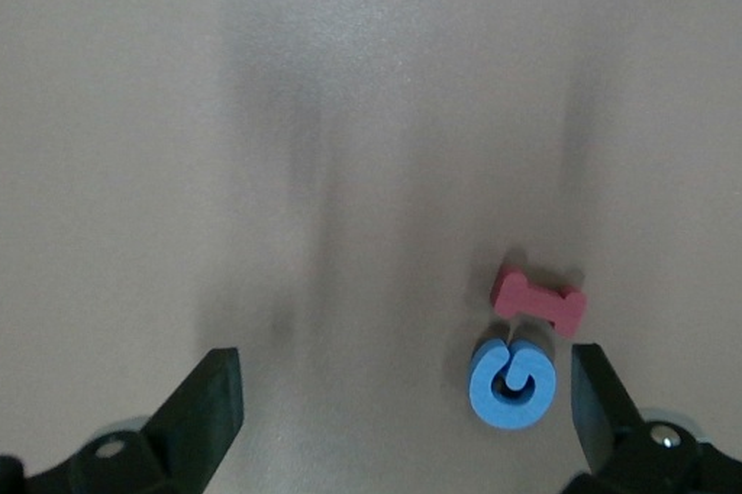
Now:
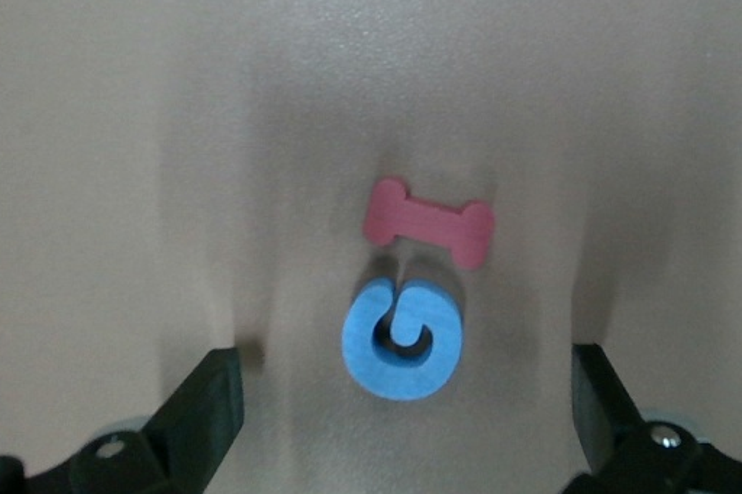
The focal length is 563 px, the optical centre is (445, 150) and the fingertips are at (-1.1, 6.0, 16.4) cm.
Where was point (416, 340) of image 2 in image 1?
[523, 386]
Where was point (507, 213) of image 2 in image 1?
[598, 301]
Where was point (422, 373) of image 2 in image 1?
[525, 409]
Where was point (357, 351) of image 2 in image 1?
[480, 393]
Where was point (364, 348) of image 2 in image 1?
[485, 391]
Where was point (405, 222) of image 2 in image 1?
[524, 302]
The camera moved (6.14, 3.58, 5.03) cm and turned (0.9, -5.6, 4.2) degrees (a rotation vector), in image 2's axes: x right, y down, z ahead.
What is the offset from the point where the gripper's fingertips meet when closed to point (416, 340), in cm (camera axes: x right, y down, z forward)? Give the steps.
Match in image 1: (523, 386)
Lens distortion: small
Corrected for the turn = (523, 386) rotated by (-0.9, 5.6, -4.2) degrees = (599, 393)
Shift in x = 599 - 416 = 183 px
Pixels from centre = 599 - 445 = 154 px
Depth = (focal length * move right - pixels from centre * move ahead) / shift = (563 * 6.14 - 154 * 5.03) / 183 = (3456.82 - 774.62) / 183 = 2682.2 / 183 = 14.7 cm
Right of the camera = (x - centre x) * depth / focal length = (416 - 445) * 14.7 / 563 = -0.8 cm
Down from the camera = (y - centre y) * depth / focal length = (340 - 150) * 14.7 / 563 = 5.0 cm
Offset = (right, down, depth) - fingertips = (-0.8, 5.0, 14.7) - (-1.1, 6.0, 16.4) = (0.3, -1.0, -1.7) cm
If I closed now, would that point be between the fingertips? maybe
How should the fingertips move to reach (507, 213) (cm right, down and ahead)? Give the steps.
Match in image 1: (598, 301)
Lens distortion: small
Corrected for the turn = (598, 301) rotated by (-0.9, 5.6, -4.2) degrees = (671, 302)
Shift in x = 671 - 507 = 164 px
Pixels from centre = 671 - 445 = 226 px
Depth = (focal length * move right - pixels from centre * move ahead) / shift = (563 * 6.14 - 226 * 5.03) / 164 = (3456.82 - 1136.78) / 164 = 2320.04 / 164 = 14.1 cm
Right of the camera = (x - centre x) * depth / focal length = (507 - 445) * 14.1 / 563 = 1.6 cm
Down from the camera = (y - centre y) * depth / focal length = (213 - 150) * 14.1 / 563 = 1.6 cm
Offset = (right, down, depth) - fingertips = (1.6, 1.6, 14.1) - (-1.1, 6.0, 16.4) = (2.7, -4.4, -2.3) cm
If I closed now, would that point be between the fingertips? no
